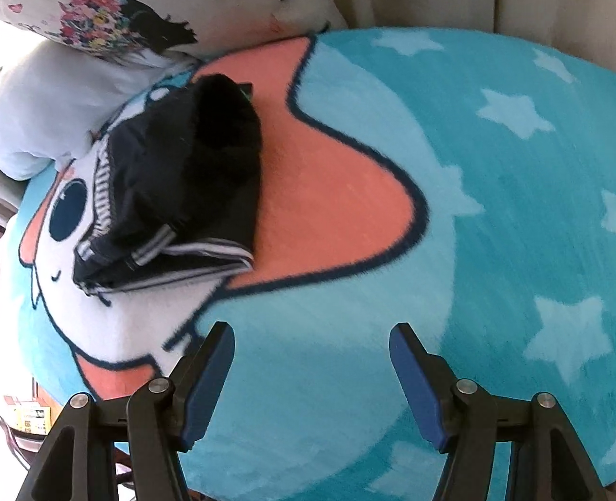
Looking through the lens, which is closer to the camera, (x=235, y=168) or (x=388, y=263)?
(x=388, y=263)

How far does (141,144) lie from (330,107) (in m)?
0.134

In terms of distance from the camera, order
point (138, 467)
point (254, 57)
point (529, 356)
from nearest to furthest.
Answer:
1. point (138, 467)
2. point (529, 356)
3. point (254, 57)

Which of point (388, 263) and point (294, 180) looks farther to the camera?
point (294, 180)

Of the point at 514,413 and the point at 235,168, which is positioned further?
the point at 235,168

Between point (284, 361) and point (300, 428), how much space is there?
3.8cm

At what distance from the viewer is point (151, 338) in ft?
0.558

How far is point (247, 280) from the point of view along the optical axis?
0.552 feet

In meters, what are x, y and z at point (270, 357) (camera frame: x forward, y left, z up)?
(0.150, 0.020, -0.057)

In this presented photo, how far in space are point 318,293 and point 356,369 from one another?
0.045m

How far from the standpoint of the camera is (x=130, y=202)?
0.471ft

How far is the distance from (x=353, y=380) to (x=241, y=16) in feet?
0.980

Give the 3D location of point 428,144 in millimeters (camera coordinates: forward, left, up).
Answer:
(168, -77, 68)

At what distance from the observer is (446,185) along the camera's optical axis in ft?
0.514

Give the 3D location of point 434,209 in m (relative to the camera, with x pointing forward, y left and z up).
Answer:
(0.154, -0.071, 0.023)

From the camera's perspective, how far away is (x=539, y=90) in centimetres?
15.8

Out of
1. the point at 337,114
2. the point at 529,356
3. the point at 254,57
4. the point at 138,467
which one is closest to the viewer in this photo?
the point at 138,467

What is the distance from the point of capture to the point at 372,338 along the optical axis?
140mm

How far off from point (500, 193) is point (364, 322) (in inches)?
4.38

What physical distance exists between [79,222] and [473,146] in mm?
364

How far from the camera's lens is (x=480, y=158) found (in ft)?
0.511

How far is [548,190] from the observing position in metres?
0.136

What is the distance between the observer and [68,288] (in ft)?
0.713
